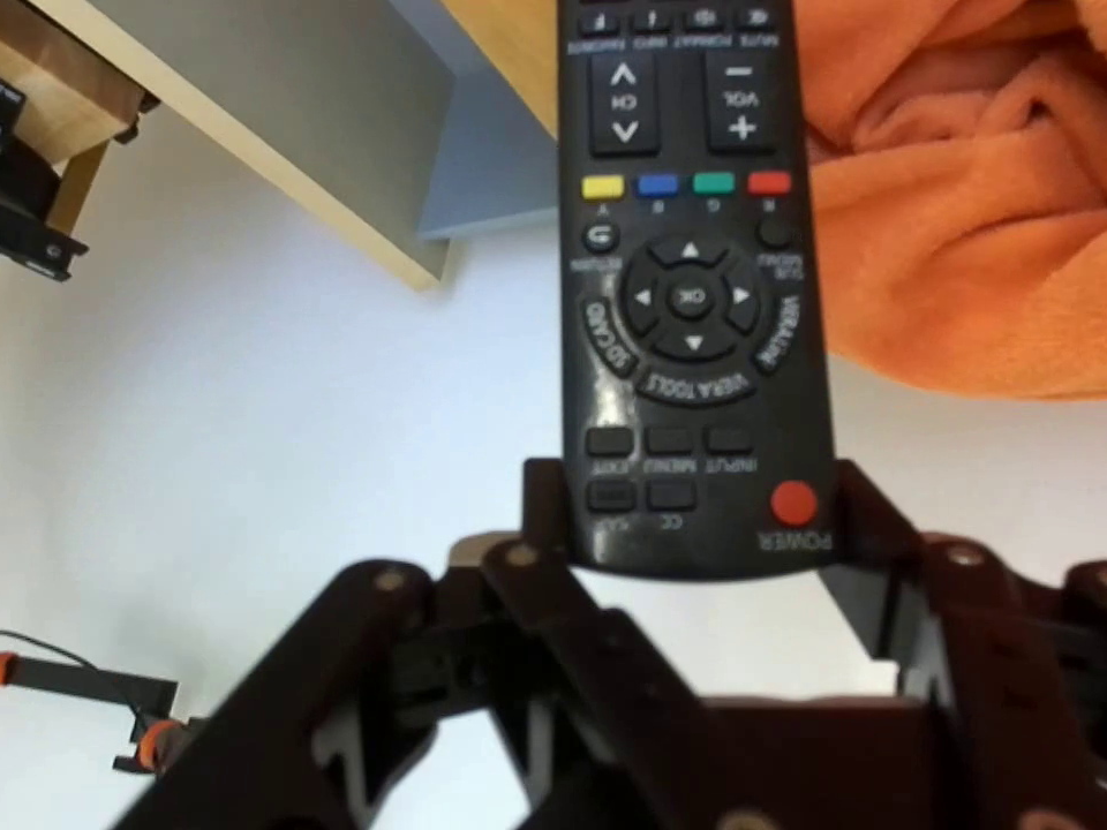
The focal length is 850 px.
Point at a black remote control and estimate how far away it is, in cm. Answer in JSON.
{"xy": [700, 453], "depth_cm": 14.6}
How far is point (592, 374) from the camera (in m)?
0.151
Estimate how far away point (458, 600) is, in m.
0.121
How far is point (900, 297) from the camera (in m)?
0.276
